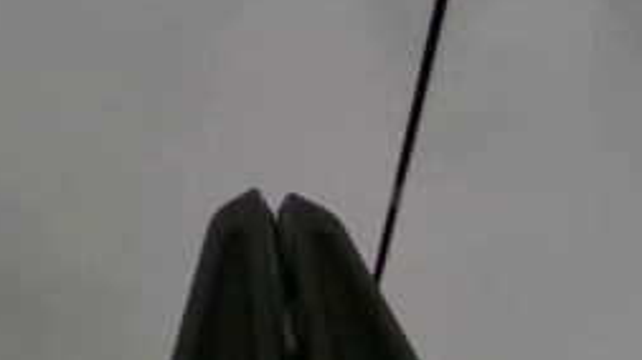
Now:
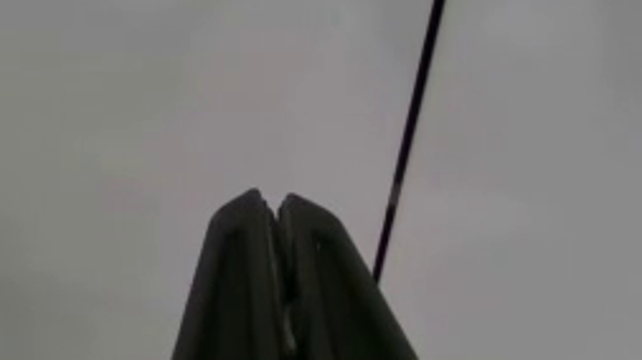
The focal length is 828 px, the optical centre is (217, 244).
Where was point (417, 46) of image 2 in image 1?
[419, 47]
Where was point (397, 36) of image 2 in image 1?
[399, 37]
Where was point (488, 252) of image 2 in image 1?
[490, 253]
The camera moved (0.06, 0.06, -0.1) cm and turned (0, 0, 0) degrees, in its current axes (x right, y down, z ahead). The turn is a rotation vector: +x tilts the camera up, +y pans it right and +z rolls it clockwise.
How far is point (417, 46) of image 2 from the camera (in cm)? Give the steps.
Same point in image 1: (419, 47)
Lens distortion: small
Corrected for the turn = (419, 47) rotated by (0, 0, 0) degrees = (419, 47)
Shift in x = 419 − 417 = 2 px, too small to triangulate
Estimated depth ≈ 30.3 cm
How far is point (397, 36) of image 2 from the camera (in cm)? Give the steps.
Same point in image 1: (399, 37)
Lens distortion: small
Corrected for the turn = (399, 37) rotated by (0, 0, 0) degrees = (399, 37)
Shift in x = 399 − 397 = 2 px, too small to triangulate
Estimated depth ≈ 30.1 cm
